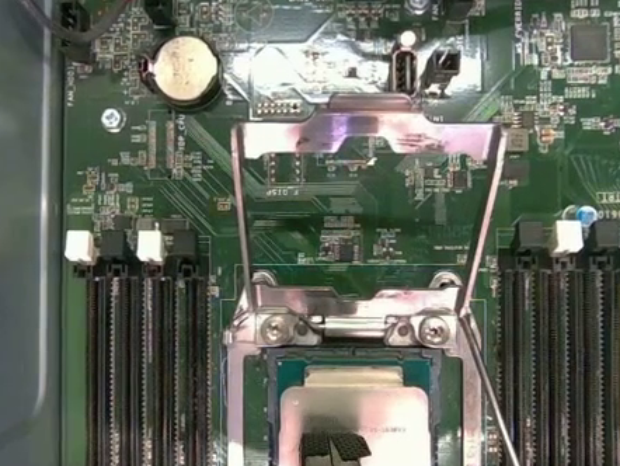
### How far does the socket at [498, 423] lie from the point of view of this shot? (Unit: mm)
about 165 millimetres

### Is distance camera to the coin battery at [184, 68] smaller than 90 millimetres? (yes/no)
no

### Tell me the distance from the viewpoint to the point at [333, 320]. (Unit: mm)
about 164 millimetres

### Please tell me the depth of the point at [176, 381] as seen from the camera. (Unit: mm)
about 167 millimetres

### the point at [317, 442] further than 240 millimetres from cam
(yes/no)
no

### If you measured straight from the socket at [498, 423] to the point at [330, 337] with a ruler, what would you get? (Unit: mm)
about 56 millimetres

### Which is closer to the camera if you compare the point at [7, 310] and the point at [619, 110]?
the point at [7, 310]

